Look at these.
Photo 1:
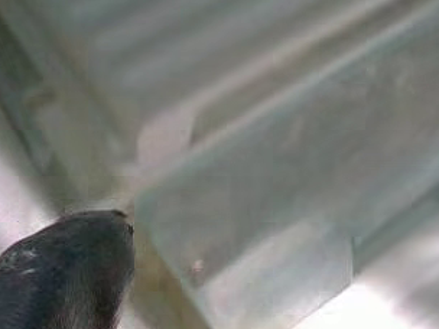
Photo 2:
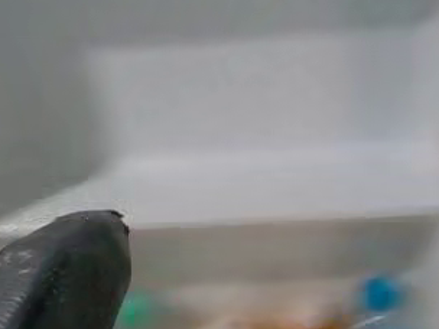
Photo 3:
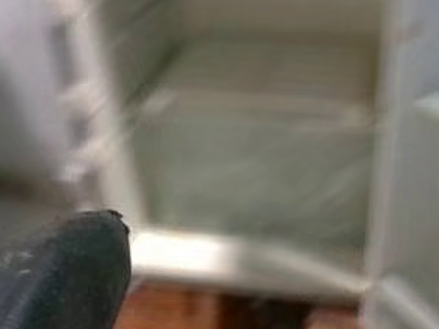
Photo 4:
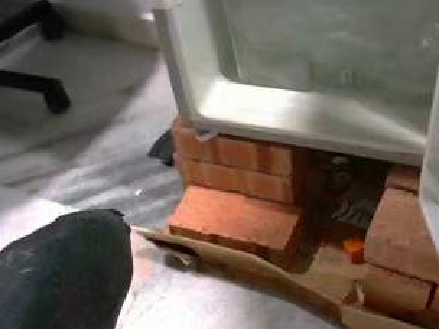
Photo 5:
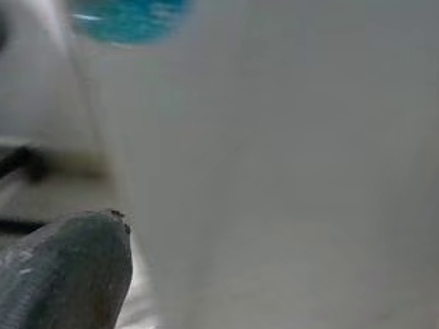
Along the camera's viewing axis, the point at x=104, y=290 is 0.088 m out.
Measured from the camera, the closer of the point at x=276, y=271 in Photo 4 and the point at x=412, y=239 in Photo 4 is the point at x=412, y=239 in Photo 4.
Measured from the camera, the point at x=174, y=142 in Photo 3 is 0.842 m away.
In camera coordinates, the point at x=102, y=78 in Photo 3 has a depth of 0.763 m.
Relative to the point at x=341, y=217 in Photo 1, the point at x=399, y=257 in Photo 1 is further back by 0.069 m.
